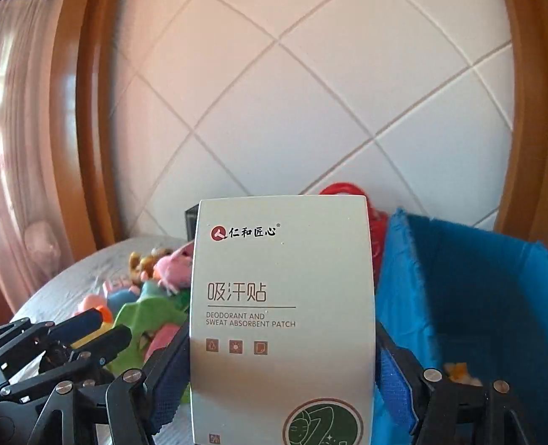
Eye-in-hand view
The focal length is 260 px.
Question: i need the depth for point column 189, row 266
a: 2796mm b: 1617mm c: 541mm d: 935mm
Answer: c

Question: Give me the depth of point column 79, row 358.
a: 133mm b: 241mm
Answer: a

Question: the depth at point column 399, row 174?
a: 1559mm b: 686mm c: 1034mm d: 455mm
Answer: b

